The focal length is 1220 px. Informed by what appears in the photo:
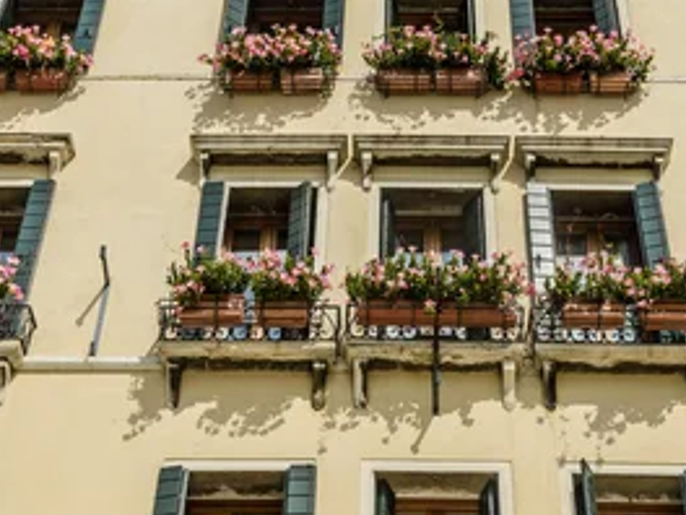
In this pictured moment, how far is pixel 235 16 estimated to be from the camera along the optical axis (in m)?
16.4

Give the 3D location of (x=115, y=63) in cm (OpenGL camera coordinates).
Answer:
(-296, 253, -1606)

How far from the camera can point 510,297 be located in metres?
12.2

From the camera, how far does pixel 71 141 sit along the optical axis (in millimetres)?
14838

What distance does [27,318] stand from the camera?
12.8m

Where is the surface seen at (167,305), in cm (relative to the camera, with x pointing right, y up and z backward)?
(-179, -49, -1262)

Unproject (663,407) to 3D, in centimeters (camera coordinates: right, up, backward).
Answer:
(315, -147, -1175)

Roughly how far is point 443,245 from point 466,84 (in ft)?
7.34

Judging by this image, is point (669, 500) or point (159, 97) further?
point (159, 97)

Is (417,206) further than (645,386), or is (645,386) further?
(417,206)

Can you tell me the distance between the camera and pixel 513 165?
14.2 meters

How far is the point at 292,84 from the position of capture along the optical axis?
15179 millimetres

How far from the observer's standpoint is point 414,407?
11891 mm

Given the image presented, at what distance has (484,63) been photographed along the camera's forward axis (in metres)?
15.1

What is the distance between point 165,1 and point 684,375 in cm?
904

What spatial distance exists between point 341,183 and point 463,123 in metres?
1.83

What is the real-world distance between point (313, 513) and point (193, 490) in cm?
129

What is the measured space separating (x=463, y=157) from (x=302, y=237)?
218 centimetres

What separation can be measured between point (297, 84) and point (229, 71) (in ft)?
3.01

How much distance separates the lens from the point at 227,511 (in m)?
11.8

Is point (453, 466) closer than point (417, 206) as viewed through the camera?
Yes
